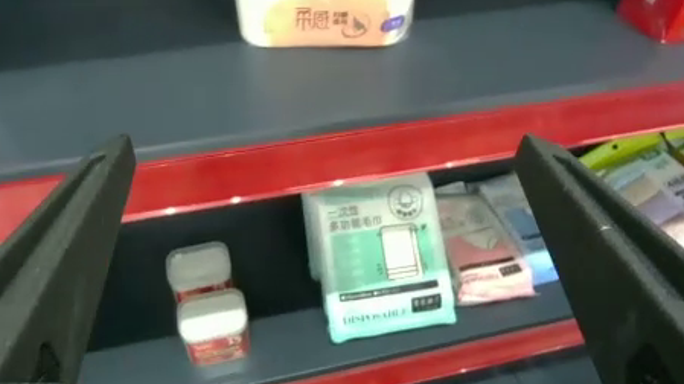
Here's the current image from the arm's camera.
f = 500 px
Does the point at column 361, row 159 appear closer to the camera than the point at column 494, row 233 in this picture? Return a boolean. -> true
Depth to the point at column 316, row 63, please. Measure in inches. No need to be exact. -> 17 inches
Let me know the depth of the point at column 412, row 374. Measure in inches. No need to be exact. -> 27 inches
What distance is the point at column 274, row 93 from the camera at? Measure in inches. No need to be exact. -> 15 inches
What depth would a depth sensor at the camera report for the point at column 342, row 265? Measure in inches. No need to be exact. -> 27 inches
